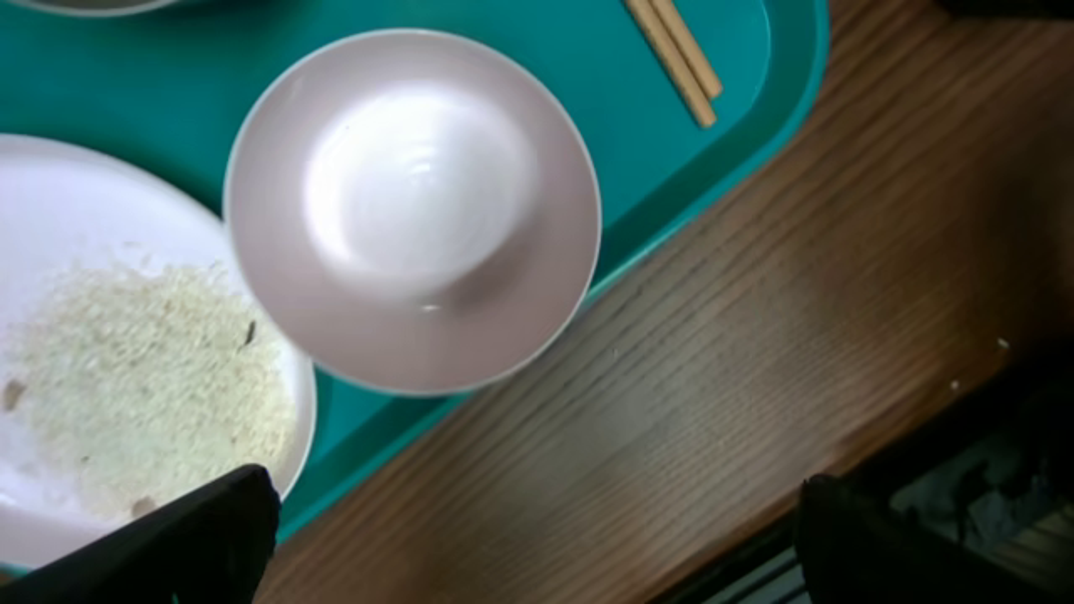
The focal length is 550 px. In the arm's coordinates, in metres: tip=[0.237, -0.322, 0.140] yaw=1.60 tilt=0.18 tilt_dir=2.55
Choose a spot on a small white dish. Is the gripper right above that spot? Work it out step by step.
Small white dish: at (411, 210)
Spot straight below the gripper: (501, 289)
Error right in the image ≈ -0.035 m
Error up in the image ≈ 0.030 m
Image right, in the arm's axes = (cos(yaw), sin(yaw)) = (cos(1.60), sin(1.60)) = (-0.029, 1.000)
Image up, in the arm's axes = (-sin(yaw), cos(yaw)) = (-1.000, -0.029)
Move = error right * image right + error up * image up = -0.035 * (-0.029, 1.000) + 0.030 * (-1.000, -0.029) = (-0.029, -0.036) m
Target = tip + move = (0.237, -0.322) + (-0.029, -0.036) = (0.208, -0.358) m
Distance to move = sqrt((-0.029)^2 + (-0.036)^2) = 0.046 m
Lined up (within 0.02 m)? 0.046 >= 0.02, so no
